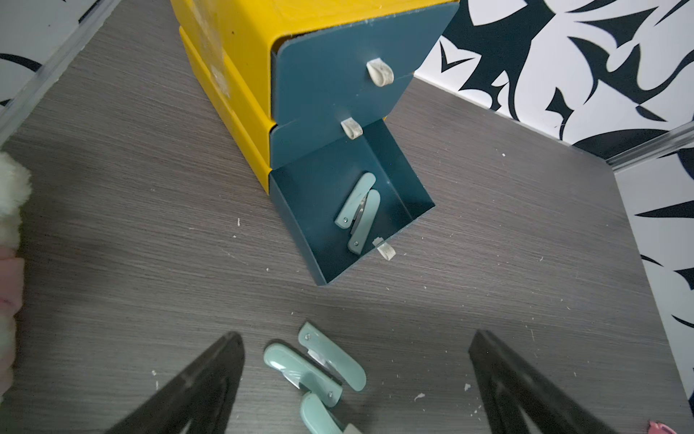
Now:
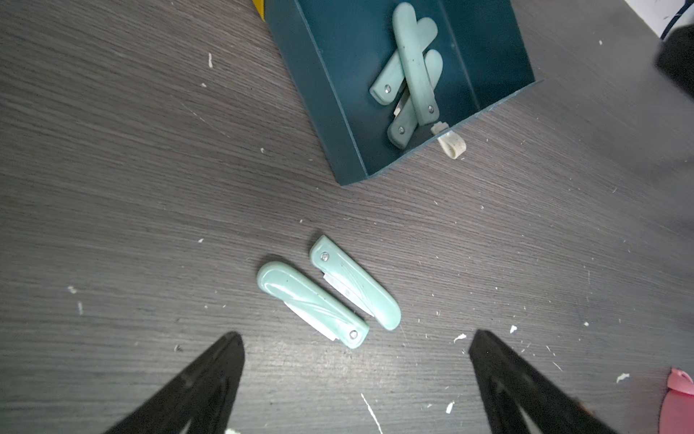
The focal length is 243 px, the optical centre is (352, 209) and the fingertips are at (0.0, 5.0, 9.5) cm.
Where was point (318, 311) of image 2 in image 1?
[305, 378]
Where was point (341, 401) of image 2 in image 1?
out of view
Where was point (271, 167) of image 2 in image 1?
[273, 280]
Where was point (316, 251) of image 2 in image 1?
[301, 334]
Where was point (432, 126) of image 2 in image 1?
[373, 241]
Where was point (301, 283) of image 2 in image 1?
[293, 357]
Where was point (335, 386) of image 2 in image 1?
out of view
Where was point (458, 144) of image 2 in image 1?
[389, 251]
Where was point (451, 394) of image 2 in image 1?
out of view
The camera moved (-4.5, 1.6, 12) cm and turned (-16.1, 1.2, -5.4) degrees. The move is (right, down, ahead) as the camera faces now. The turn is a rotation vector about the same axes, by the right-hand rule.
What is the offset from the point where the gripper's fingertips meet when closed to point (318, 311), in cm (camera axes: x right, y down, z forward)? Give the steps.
In image 1: (305, 378)
Lens distortion: small, but non-square pixels can throw off triangulation
Estimated depth ≈ 18.4 cm
Right of the camera ≈ -2.5 cm
Down from the camera ≈ 7.3 cm
Offset = (right, down, depth) − fingertips = (-2.5, 7.3, 18.4) − (0.0, 5.0, 9.5) = (-2.5, 2.3, 8.9) cm
Between the fingers? no
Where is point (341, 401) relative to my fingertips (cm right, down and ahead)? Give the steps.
In image 1: out of view, so can't triangulate
Estimated depth ≈ 19.4 cm
Right of the camera ≈ -0.9 cm
Down from the camera ≈ 14.4 cm
Offset = (right, down, depth) − fingertips = (-0.9, 14.4, 19.4) − (0.0, 5.0, 9.5) = (-0.9, 9.4, 9.9) cm
Between the fingers? no
